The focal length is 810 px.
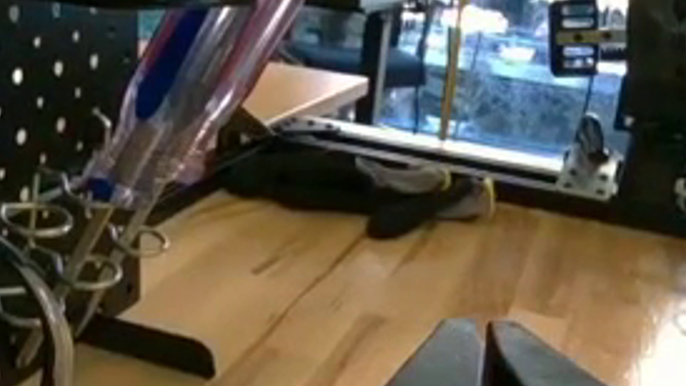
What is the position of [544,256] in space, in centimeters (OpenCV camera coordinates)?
(16.4, 5.2, 64.8)

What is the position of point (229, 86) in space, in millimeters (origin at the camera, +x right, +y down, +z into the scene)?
(-45, -43, 331)

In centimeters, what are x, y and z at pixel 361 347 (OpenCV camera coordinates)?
(1.2, 9.3, 48.4)

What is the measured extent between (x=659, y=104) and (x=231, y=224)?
0.380m

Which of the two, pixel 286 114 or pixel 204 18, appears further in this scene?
pixel 286 114

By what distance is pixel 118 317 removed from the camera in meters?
0.491

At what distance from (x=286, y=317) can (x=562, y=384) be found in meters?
0.437

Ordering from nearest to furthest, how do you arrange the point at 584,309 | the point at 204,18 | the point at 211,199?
the point at 204,18 < the point at 584,309 < the point at 211,199

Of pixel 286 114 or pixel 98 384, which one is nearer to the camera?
pixel 98 384

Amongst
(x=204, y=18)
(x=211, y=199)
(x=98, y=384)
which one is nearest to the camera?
(x=204, y=18)

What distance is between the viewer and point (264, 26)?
32.7 centimetres

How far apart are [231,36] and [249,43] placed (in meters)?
0.011

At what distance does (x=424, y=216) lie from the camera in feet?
2.269

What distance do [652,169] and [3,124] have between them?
563 mm

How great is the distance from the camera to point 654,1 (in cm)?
53.4

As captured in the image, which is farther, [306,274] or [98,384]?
[306,274]

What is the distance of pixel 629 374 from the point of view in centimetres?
48.0

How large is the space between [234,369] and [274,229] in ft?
0.690

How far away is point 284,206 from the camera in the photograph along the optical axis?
69.8cm

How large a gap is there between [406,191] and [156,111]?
1.347 ft

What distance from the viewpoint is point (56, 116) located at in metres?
0.377

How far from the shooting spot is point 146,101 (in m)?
0.321

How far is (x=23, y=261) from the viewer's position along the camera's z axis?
1.043 ft
